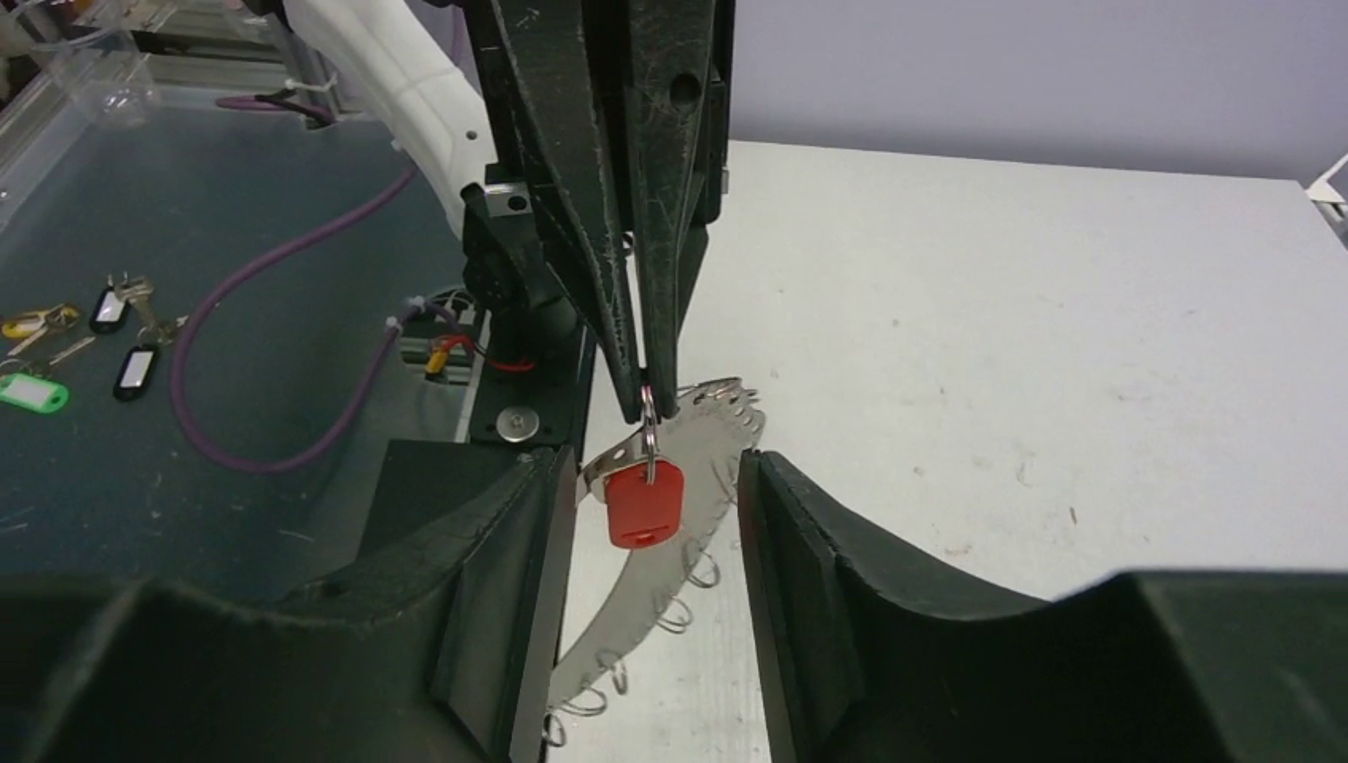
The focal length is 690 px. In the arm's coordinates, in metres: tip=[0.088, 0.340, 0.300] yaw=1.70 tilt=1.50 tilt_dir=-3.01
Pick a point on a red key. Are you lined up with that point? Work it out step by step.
Red key: at (643, 504)
Spot straight below the gripper: (636, 721)
Offset right in the image ~ -0.002 m
Offset up in the image ~ 0.011 m
Image right, in the arm's axes = (cos(yaw), sin(yaw)) = (cos(1.70), sin(1.70)) = (-0.129, 0.992)
Image up, in the arm's axes = (-sin(yaw), cos(yaw)) = (-0.992, -0.129)
Move = offset right * image right + offset up * image up = -0.002 * (-0.129, 0.992) + 0.011 * (-0.992, -0.129) = (-0.011, -0.003) m
Target = tip + move = (0.088, 0.340) + (-0.011, -0.003) = (0.077, 0.337) m
Distance to move = sqrt((-0.011)**2 + (-0.003)**2) = 0.011 m
Lined up (within 0.02 m)? 0.011 < 0.02, so yes
